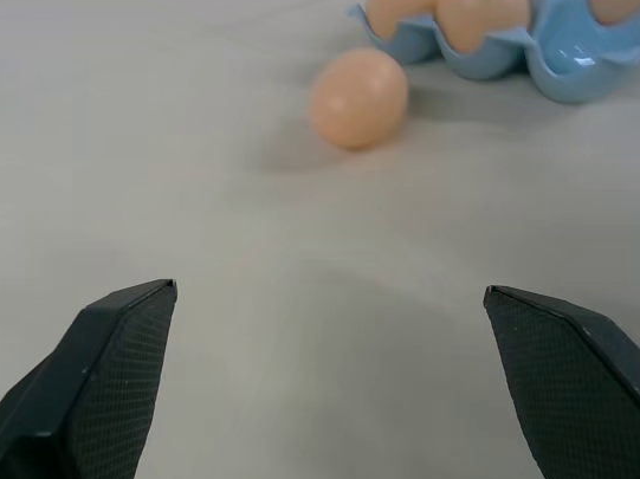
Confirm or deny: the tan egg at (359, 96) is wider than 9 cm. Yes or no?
No
